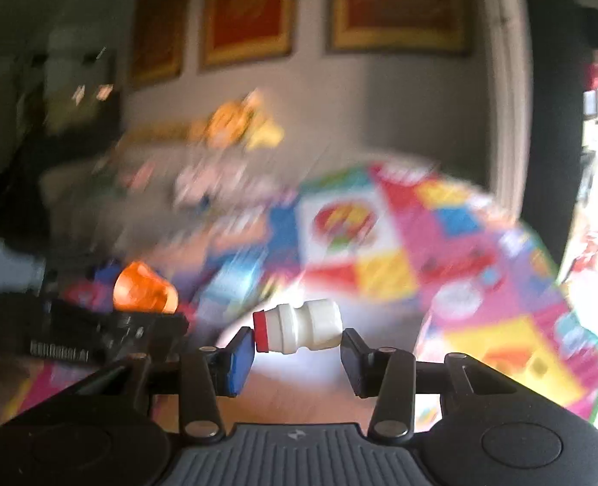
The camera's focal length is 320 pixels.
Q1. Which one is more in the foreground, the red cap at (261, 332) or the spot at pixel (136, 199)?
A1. The red cap at (261, 332).

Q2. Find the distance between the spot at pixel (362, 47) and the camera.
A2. 4.4 ft.

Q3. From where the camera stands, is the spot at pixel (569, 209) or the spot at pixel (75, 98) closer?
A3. The spot at pixel (569, 209).

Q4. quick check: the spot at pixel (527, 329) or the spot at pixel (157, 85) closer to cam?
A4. The spot at pixel (527, 329).

